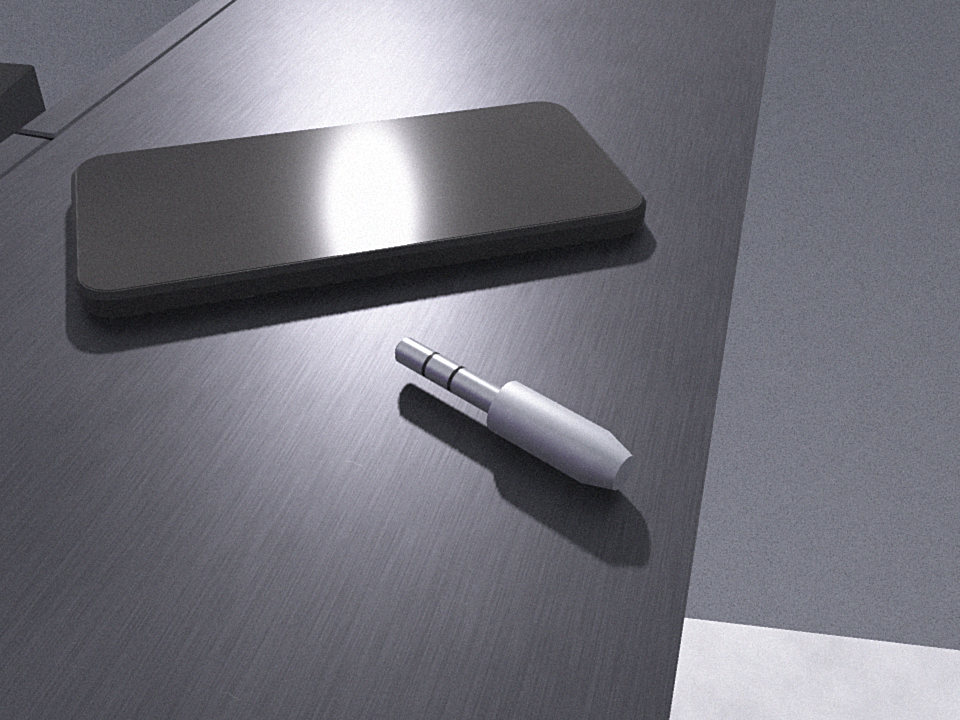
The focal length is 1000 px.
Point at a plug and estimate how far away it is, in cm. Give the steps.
Location: (528, 419)
Opposite edges: (499, 434), (526, 387)
Span in the image = sqrt((526 - 499)**2 + (434 - 387)**2) = 54 px
Physical span ~ 1.2 cm
Depth = focal length * physical span / span in the image = 1000 * 1.2 / 54 = 22.2 cm
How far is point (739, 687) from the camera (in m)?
0.79
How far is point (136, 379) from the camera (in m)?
0.23
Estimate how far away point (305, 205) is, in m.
0.27
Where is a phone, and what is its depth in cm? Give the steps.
Location: (338, 205)
Opposite edges: (72, 242), (608, 155)
Span in the image = sqrt((608 - 72)**2 + (242 - 155)**2) = 543 px
Physical span ~ 15.1 cm
Depth = focal length * physical span / span in the image = 1000 * 15.1 / 543 = 27.8 cm
